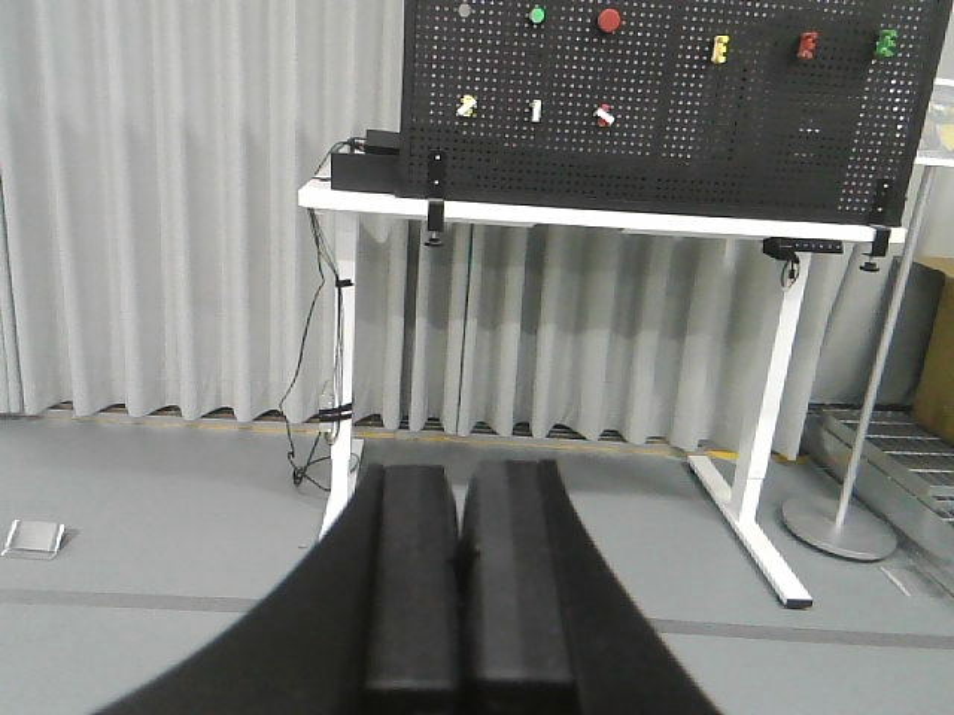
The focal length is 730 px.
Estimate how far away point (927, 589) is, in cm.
173.6
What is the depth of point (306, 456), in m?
2.110
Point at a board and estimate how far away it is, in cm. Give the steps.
Position in the image: (658, 133)
Endpoints: (402, 84), (925, 114)
Span in the image = sqrt((925 - 402)^2 + (114 - 84)^2) = 524 px
Real span: about 97.8 cm
Distance from the camera = focal length * real span / span in the image = 730 * 97.8 / 524 = 136.2 cm
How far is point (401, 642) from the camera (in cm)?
7.9
